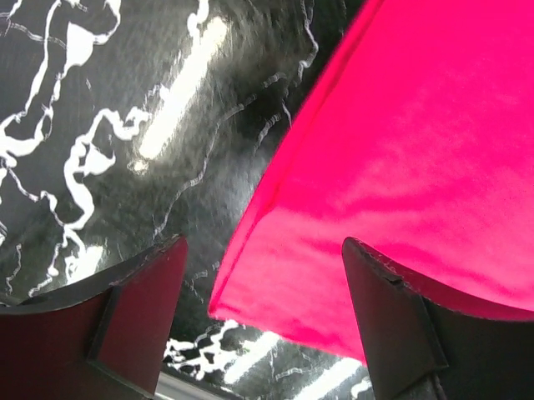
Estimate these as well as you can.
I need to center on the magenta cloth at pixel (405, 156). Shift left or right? Right.
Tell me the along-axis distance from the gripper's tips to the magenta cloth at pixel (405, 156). 0.058 m.
